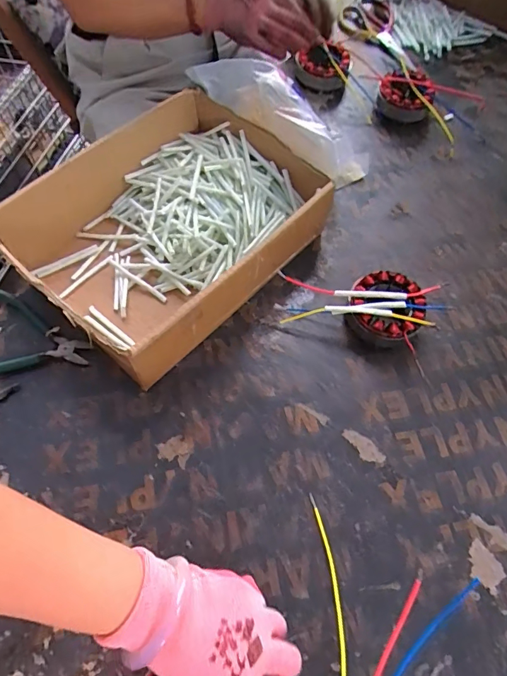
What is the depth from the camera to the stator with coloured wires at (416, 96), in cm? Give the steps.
Edges: (382, 32), (482, 102)
True size across the view ≈ 19.1 cm
Apparent size = √((482 - 382)² + (102 - 32)²) = 122 px
Focal length ≈ 440 px
Depth = focal length · true size / apparent size = 440 · 19.1 / 122 = 68.9 cm
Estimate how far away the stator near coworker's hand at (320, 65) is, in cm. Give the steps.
Edges: (294, 66), (350, 66)
True size across the view ≈ 9.3 cm
Apparent size = 350 - 294 = 56 px
Depth = focal length · true size / apparent size = 440 · 9.3 / 56 = 73.1 cm
